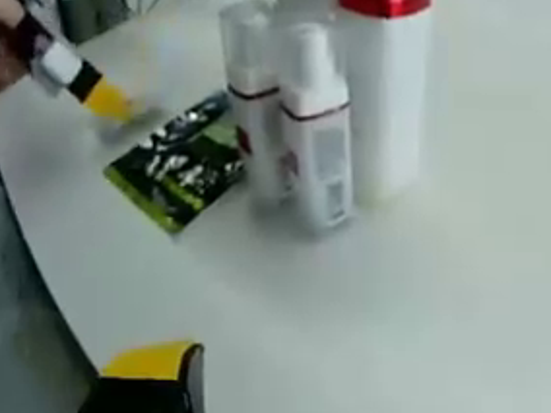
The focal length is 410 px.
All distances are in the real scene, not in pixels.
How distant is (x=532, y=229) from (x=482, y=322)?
7.6cm

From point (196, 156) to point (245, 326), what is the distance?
147 mm

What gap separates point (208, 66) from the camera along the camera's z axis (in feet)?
1.403

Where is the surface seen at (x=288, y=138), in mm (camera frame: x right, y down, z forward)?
(6, -32, 194)

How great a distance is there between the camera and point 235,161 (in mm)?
290

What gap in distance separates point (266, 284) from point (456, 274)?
0.334 feet

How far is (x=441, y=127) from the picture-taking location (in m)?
0.294

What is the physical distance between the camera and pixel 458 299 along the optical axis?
18.9cm

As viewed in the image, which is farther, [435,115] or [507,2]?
[507,2]

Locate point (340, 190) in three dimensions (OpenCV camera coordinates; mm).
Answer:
(33, -8, 208)

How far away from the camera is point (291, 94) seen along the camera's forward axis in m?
0.176

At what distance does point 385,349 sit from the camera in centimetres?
17.9

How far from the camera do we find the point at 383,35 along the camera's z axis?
167mm

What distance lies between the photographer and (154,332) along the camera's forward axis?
207mm

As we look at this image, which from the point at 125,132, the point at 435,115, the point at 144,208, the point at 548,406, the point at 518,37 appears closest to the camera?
the point at 548,406

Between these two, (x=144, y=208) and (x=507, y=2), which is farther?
(x=507, y=2)

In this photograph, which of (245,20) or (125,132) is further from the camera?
(125,132)

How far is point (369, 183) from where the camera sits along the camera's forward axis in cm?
22.8

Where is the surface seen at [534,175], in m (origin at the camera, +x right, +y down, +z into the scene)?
(0.176, -0.019, 0.239)

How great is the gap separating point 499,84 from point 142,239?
336 millimetres

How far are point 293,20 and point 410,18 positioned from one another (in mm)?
53

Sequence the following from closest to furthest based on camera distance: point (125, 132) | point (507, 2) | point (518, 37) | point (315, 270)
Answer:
1. point (315, 270)
2. point (125, 132)
3. point (518, 37)
4. point (507, 2)

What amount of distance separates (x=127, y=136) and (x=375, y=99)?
24.3cm
